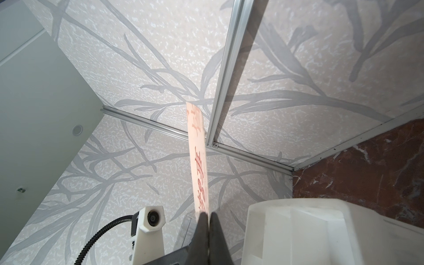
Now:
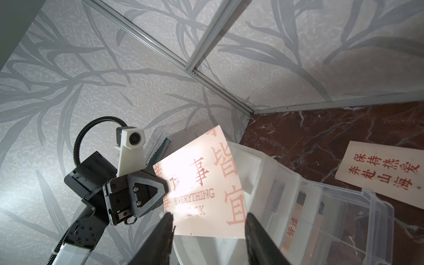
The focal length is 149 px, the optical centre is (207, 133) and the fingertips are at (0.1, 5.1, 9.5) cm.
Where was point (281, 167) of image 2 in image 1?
[391, 223]
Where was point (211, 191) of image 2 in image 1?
out of view
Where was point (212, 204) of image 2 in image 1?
out of view
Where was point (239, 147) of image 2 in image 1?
[294, 203]
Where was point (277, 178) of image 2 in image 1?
[399, 248]
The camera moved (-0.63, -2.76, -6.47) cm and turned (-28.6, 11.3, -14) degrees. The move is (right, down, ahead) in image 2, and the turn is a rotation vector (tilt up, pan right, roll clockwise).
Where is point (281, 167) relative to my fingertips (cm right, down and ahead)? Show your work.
In image 1: (391, 223)
Lens distortion: small, but non-square pixels can throw off triangulation
Depth ~ 26.8 cm
Right of the camera ~ 13.4 cm
Down from the camera ~ 5.8 cm
Offset = (right, down, depth) - fingertips = (13.4, 5.8, 26.8) - (0.1, 5.1, 9.5) = (13.3, 0.7, 17.3) cm
Would the fingertips close on that exact spot? no
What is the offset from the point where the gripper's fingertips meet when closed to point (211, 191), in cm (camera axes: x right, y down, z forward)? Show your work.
In image 1: out of view, so can't triangulate
Depth ~ 15.3 cm
Right of the camera ~ 0.5 cm
Down from the camera ~ 5.5 cm
Offset = (right, down, depth) - fingertips = (0.5, 5.5, 15.3) - (0.1, 5.1, 9.5) = (0.4, 0.4, 5.8) cm
Would the fingertips close on that exact spot? no
